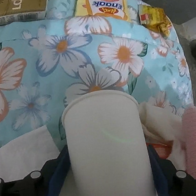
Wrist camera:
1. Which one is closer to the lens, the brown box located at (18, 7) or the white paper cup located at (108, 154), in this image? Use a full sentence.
Comparing how far the brown box located at (18, 7) and the white paper cup located at (108, 154) are from the camera, the nearer is the white paper cup.
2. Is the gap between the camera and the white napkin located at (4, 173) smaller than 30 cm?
yes
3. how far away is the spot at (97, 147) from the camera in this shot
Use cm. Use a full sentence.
Measured from the camera, the spot at (97, 147) is 8.7 cm away.
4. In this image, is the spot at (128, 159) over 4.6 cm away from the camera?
yes
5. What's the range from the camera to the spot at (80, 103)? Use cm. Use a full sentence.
The distance between the lens and the spot at (80, 103) is 10.3 cm.
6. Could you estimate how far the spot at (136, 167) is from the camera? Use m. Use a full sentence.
The spot at (136, 167) lies at roughly 0.080 m from the camera.
